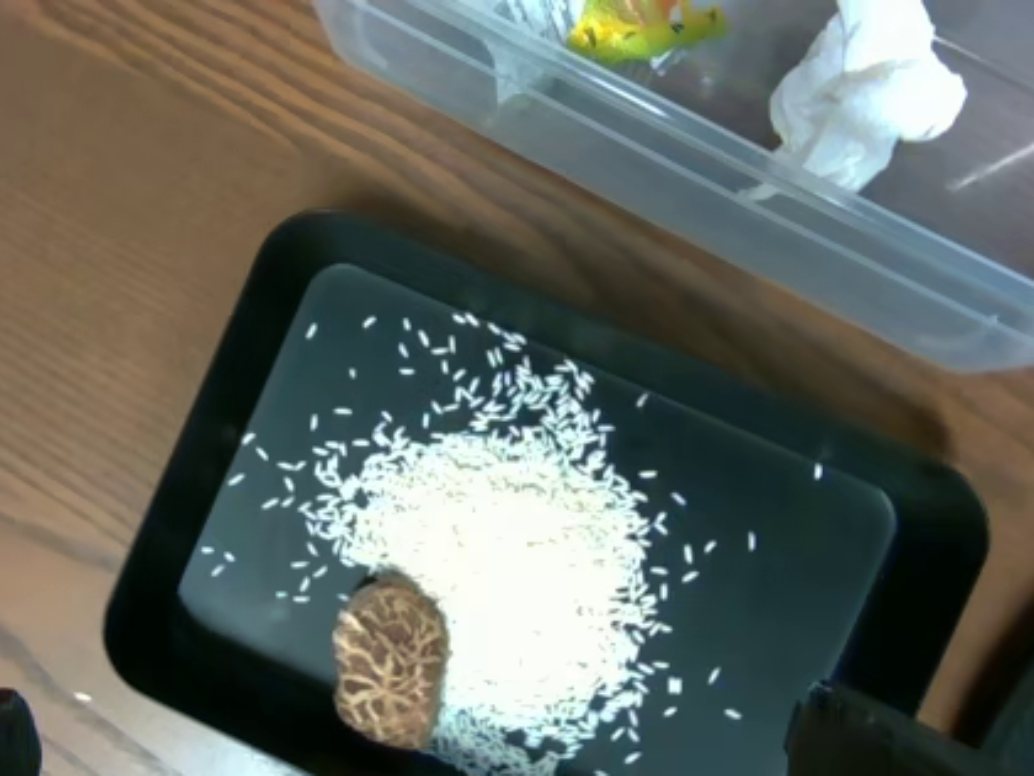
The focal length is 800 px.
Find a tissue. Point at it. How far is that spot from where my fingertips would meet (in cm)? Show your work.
Where the fingertips would meet: pixel (405, 728), depth ≈ 9.5 cm
Tissue: pixel (870, 94), depth ≈ 27.9 cm
Ahead = object depth - fingertip depth = 27.9 - 9.5 = 18.4 cm
Right of the fingertips ≈ 16.1 cm
Down from the fingertips ≈ -15.7 cm
Straight-line distance = sqrt(ahead^2 + right^2 + down^2) = sqrt(18.4^2 + 16.1^2 + (-15.7)^2) = 29.1 cm
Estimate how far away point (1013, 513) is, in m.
0.304
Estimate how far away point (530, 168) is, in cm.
32.1
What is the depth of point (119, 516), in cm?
33.0
